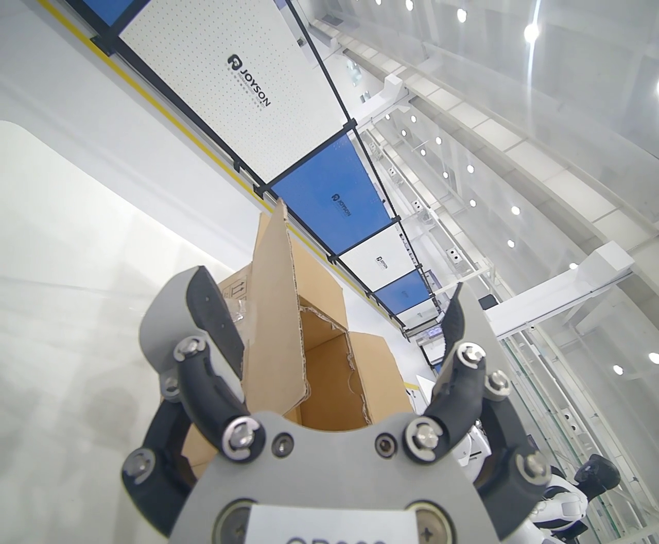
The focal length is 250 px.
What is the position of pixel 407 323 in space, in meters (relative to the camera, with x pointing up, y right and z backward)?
(-1.193, 1.676, -5.736)

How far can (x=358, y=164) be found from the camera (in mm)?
2472

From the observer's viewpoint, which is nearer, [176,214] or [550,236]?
[176,214]

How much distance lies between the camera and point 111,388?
26.8 centimetres

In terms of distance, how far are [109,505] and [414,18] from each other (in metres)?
11.81

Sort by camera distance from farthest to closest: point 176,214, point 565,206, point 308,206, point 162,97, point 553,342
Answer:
point 553,342 > point 565,206 > point 308,206 > point 162,97 > point 176,214

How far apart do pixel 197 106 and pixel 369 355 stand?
2137mm

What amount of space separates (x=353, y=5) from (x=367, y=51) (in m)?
1.70

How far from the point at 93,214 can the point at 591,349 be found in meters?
11.03

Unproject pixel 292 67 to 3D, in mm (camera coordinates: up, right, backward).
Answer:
(1492, -318, -1728)

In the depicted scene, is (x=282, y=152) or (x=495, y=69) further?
(x=495, y=69)

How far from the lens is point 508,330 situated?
604.0cm

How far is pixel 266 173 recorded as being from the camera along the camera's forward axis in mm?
2282

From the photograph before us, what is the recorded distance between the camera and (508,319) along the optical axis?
6.15 metres

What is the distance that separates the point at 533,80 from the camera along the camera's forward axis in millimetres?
6062

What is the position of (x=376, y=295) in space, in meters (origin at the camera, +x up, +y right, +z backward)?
(-0.415, 0.731, -4.391)

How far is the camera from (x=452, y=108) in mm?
8317

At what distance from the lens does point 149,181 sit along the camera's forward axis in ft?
4.10

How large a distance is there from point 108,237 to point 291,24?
2.12 m

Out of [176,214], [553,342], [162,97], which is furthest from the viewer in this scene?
[553,342]

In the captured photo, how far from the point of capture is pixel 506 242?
27.753 ft

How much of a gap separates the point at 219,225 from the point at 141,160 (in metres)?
0.53

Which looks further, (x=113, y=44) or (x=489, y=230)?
(x=489, y=230)
